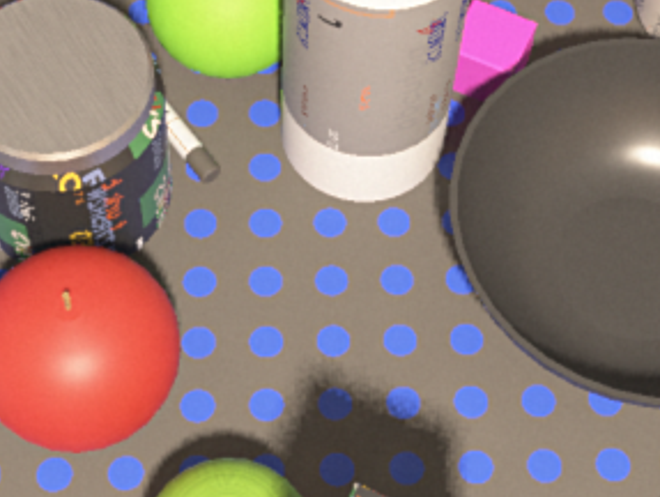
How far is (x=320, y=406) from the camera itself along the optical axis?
2.357 feet

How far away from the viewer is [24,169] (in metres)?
0.664

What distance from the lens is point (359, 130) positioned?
27.93 inches

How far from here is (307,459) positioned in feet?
2.321

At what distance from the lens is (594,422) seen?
719mm

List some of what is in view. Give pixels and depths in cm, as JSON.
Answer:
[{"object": "bowl", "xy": [656, 224], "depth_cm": 76.0}]
